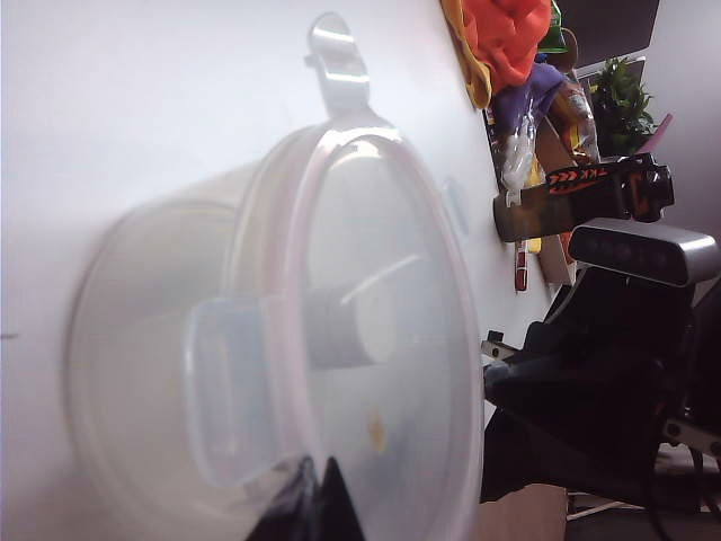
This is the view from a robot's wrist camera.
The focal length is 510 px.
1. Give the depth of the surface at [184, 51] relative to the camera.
About 216mm
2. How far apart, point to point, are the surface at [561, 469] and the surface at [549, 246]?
About 838mm
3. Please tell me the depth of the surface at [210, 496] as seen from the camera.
About 185mm
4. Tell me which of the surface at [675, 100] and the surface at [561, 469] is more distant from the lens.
The surface at [675, 100]
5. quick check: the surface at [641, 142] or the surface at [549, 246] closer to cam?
The surface at [549, 246]
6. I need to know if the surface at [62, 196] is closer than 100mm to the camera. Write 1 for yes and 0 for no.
0
